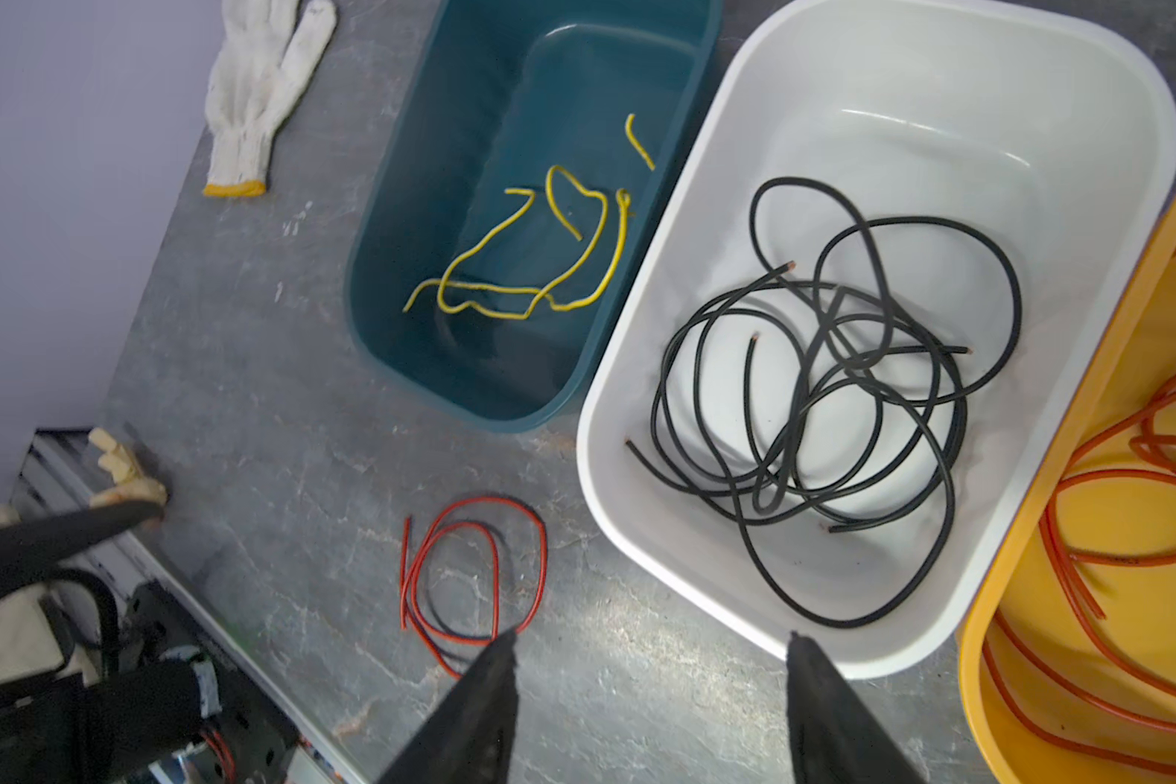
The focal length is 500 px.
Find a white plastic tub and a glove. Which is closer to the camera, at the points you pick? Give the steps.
White plastic tub: pixel (996, 115), depth ≈ 22.1 cm
Glove: pixel (267, 59), depth ≈ 41.7 cm
Comparison: 22.1 < 41.7
Closer: white plastic tub
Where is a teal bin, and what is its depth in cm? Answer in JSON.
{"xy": [575, 38], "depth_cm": 31.9}
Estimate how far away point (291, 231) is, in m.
0.400
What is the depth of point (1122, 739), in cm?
20.4
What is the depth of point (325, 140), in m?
0.396
